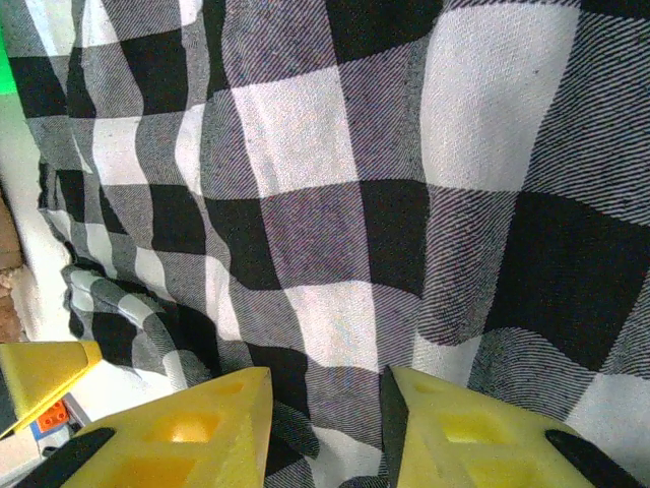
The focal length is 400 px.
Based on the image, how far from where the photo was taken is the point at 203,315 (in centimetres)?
23.0

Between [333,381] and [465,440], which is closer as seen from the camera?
[465,440]

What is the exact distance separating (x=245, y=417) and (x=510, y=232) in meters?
0.085

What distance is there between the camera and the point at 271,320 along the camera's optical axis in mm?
188

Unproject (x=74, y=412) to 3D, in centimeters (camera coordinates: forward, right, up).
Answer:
(50.6, -31.8, -21.5)

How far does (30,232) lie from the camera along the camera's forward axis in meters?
0.439

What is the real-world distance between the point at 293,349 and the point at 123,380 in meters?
0.251

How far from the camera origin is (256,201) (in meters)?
0.155

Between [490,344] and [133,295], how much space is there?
0.224m

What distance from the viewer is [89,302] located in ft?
0.977

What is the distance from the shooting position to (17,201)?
442 mm

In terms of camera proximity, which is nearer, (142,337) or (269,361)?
(269,361)

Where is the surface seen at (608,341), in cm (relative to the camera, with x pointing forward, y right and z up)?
(10.1, 7.3, -2.5)

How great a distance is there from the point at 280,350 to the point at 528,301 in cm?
11.0

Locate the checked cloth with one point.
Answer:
(335,183)

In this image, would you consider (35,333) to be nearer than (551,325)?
No

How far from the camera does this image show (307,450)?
0.654ft

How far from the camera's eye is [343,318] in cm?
16.6
